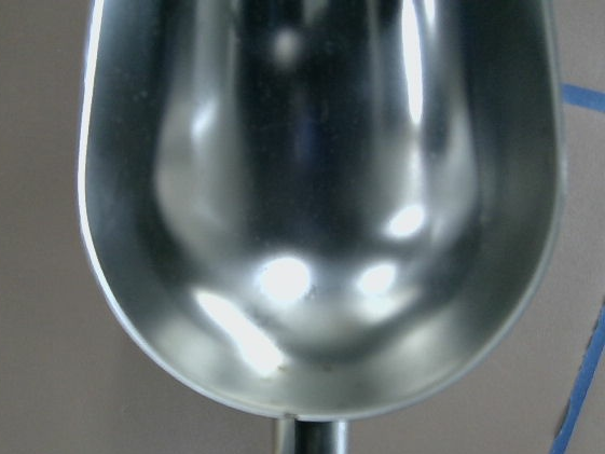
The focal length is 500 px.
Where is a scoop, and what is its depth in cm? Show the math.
Pixel: (320, 182)
Edges: (90, 258), (547, 258)
Size in the image = 547 - 90 = 457 px
Physical size: about 8.7 cm
Depth = focal length * physical size / size in the image = 500 * 8.7 / 457 = 9.5 cm
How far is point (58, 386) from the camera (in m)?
0.30
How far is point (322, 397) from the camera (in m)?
0.08
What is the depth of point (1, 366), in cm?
30.1
